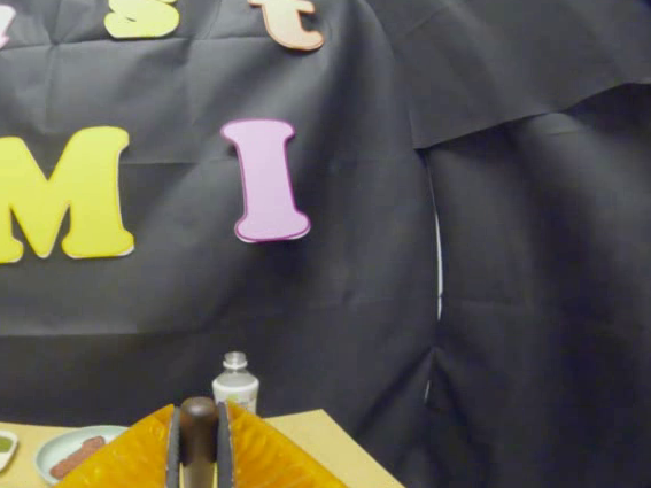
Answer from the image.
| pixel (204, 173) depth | 74.6cm |
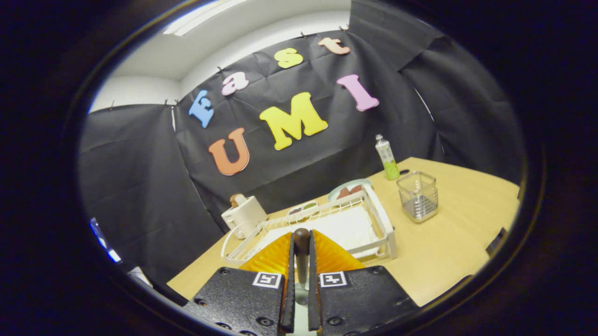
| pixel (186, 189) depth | 85.1cm |
